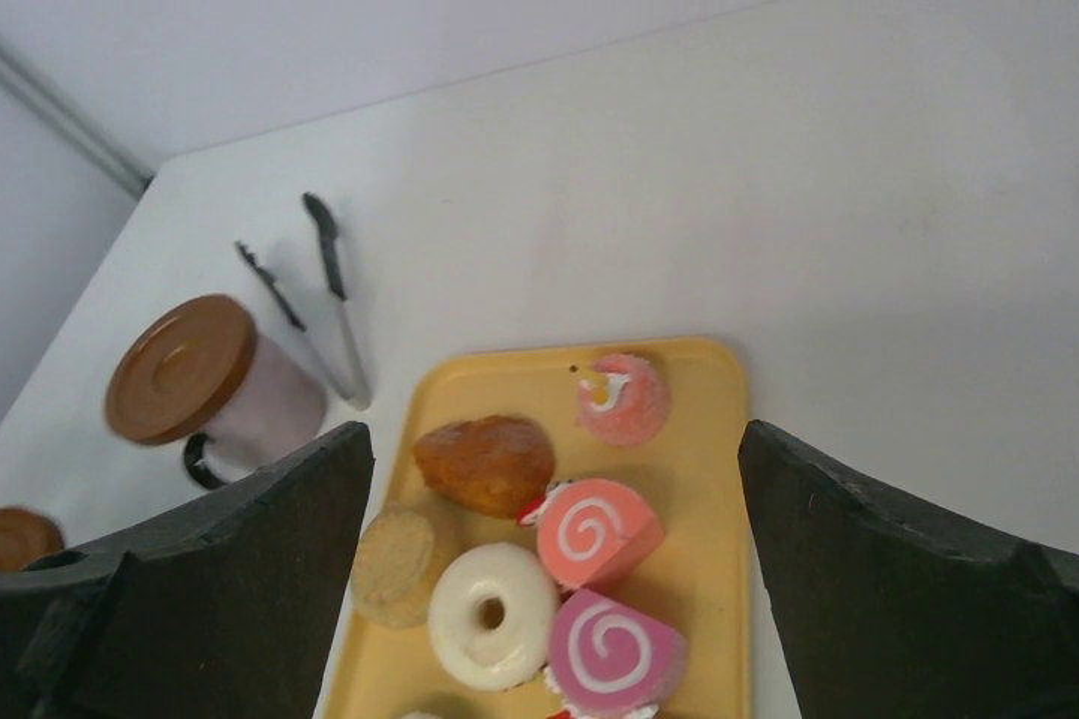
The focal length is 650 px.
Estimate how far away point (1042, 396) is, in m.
0.317
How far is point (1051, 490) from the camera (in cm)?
29.4
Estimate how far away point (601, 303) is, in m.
0.445
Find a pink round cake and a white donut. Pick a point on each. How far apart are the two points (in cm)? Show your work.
Pink round cake: at (625, 403), depth ≈ 35.9 cm
White donut: at (493, 590), depth ≈ 32.3 cm
Gap in the image plane ≈ 11.5 cm
Depth gap = 35.9 - 32.3 = 3.6 cm
Straight-line distance = √(gap in the image plane² + depth gap²) = √(11.5² + 3.6²) = 12.1 cm
